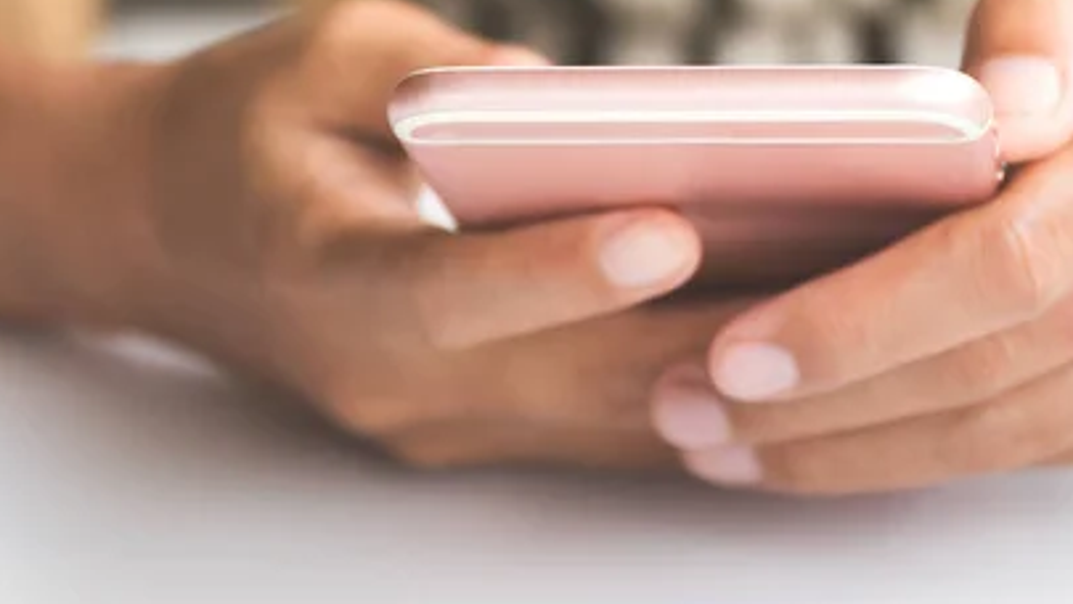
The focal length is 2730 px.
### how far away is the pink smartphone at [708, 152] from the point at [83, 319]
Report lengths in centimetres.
15 centimeters

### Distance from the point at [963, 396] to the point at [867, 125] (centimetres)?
6 centimeters

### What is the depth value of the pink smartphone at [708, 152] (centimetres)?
31 centimeters

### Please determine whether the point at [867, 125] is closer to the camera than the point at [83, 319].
Yes

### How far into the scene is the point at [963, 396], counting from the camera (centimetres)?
35 centimeters

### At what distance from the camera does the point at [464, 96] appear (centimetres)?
30 centimeters

